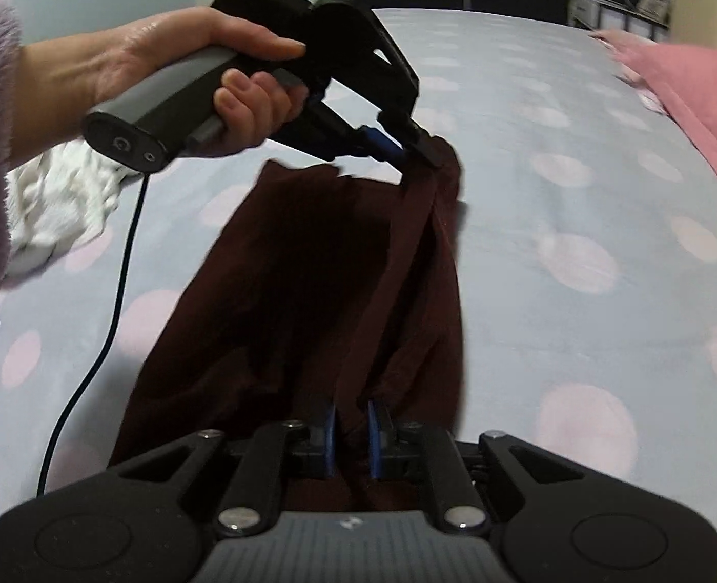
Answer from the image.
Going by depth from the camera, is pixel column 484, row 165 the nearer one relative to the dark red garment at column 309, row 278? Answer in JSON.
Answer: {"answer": false}
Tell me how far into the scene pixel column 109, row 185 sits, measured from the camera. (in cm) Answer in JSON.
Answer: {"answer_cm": 41.2}
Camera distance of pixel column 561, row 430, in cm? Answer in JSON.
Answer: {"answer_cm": 19.6}
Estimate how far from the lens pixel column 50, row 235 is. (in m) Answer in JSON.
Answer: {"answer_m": 0.345}
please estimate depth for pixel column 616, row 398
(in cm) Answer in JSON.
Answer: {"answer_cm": 20.1}
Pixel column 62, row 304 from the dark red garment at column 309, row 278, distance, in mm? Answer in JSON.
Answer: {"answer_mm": 273}
